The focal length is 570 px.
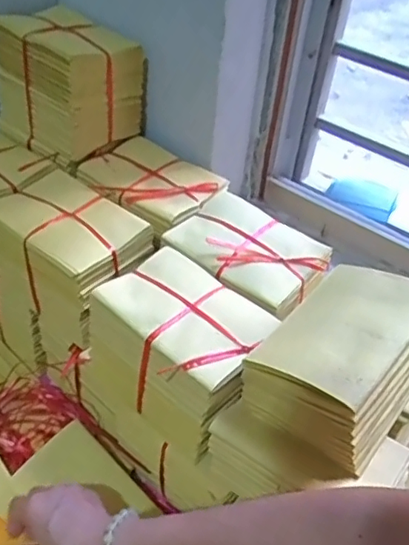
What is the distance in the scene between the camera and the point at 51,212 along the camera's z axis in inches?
25.75

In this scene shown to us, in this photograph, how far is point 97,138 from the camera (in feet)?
2.444

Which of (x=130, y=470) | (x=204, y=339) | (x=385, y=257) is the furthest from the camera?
(x=385, y=257)

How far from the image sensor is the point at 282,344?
0.497 meters

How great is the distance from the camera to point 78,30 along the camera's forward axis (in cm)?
69.5

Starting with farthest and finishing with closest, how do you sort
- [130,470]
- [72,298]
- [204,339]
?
[130,470] → [72,298] → [204,339]

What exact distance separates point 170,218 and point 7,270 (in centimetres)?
21.4

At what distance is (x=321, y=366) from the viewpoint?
0.467 meters

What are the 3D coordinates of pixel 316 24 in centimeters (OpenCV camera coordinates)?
(15.7, -34.6, 81.1)

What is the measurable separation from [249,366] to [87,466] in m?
0.255

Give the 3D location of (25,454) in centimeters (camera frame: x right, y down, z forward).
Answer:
(-21.6, 22.0, 68.6)

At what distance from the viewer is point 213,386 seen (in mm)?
510

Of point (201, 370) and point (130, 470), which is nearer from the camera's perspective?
point (201, 370)

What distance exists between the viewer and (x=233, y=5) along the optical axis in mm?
740

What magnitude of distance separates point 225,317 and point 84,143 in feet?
1.059

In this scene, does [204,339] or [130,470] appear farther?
[130,470]

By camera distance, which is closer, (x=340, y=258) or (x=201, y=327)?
(x=201, y=327)

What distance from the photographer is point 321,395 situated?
0.463 metres

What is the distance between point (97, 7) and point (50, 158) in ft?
0.748

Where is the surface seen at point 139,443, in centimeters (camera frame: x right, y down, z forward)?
(-7.5, 19.8, 65.8)

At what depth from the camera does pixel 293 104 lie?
2.810ft

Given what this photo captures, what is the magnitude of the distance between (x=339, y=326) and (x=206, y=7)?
422 mm

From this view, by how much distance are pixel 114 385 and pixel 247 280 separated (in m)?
0.186
